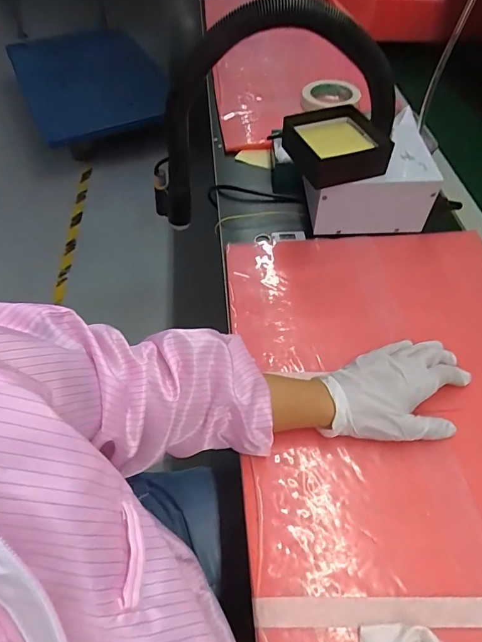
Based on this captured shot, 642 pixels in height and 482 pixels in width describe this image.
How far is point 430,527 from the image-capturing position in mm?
351

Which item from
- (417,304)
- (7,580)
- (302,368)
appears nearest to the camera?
(7,580)

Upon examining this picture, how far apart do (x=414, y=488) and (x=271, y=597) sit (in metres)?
0.16

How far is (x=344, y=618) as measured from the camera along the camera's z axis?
1.017 ft

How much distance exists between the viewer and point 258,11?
15.80 inches

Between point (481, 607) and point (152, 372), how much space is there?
0.32 meters

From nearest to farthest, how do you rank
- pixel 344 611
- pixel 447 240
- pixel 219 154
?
pixel 344 611 < pixel 447 240 < pixel 219 154

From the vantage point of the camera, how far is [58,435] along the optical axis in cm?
16.5

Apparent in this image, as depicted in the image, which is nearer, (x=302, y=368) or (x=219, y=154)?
(x=302, y=368)

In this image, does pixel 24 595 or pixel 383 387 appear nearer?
pixel 24 595

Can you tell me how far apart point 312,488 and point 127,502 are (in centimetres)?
22.0

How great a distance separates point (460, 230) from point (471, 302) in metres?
0.12

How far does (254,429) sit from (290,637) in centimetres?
15.6

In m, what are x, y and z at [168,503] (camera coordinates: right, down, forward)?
(-0.086, 0.218, 0.481)

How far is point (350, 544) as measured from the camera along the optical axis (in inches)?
13.42

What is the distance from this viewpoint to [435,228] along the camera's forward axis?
58.5 cm

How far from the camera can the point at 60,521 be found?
0.518 feet

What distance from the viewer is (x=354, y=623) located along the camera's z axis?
0.31 meters

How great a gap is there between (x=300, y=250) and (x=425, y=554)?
379mm

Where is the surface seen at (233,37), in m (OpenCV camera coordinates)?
(-0.008, -0.288, 0.425)

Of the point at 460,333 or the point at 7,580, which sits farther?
the point at 460,333

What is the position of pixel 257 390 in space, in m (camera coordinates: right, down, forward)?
(0.015, 0.061, 0.355)

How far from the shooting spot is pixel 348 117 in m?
0.57
